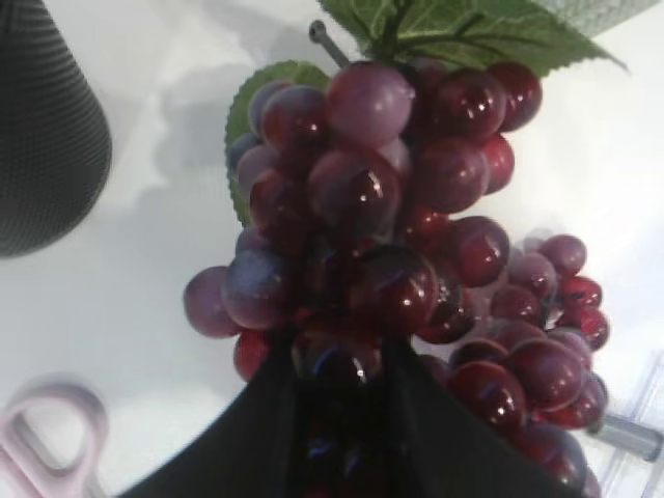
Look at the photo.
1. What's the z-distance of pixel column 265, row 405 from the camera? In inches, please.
3.3 in.
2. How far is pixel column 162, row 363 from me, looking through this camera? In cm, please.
18.3 cm.
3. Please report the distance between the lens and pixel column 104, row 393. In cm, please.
17.7 cm.
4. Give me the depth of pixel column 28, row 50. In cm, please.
10.2 cm.
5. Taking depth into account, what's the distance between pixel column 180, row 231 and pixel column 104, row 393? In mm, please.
61 mm.
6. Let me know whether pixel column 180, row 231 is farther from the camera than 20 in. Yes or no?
No.
